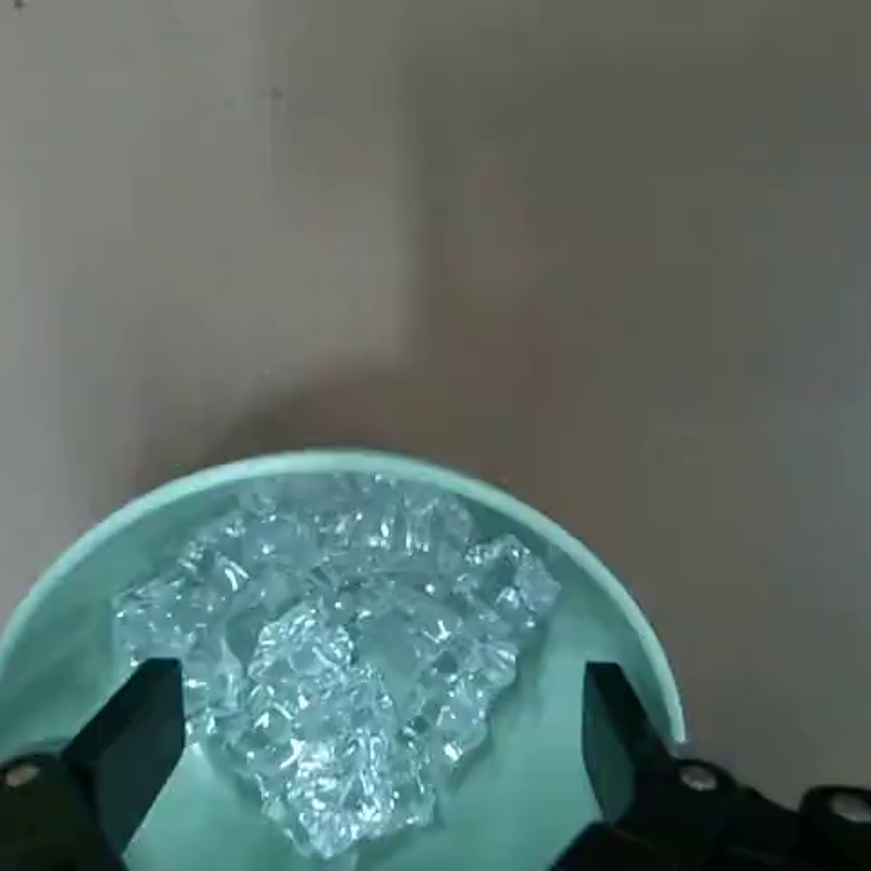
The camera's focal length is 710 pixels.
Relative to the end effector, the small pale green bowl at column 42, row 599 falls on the left.
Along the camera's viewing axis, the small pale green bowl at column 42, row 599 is 123 mm out.
